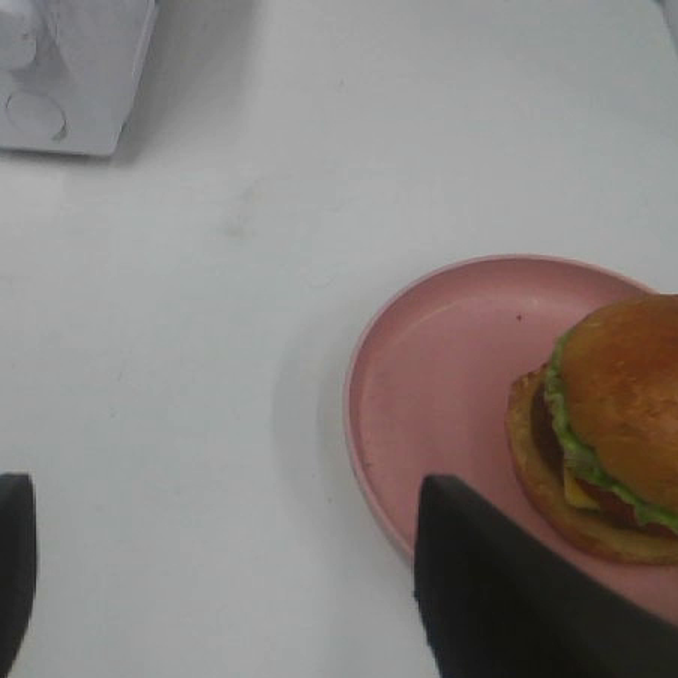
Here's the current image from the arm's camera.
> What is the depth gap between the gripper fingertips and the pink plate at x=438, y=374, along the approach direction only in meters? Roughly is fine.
~0.26 m
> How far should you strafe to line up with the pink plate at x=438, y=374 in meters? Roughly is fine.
right by 0.12 m
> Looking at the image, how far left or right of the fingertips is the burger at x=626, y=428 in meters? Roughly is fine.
right by 0.16 m
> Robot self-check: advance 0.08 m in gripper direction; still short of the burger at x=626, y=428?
yes
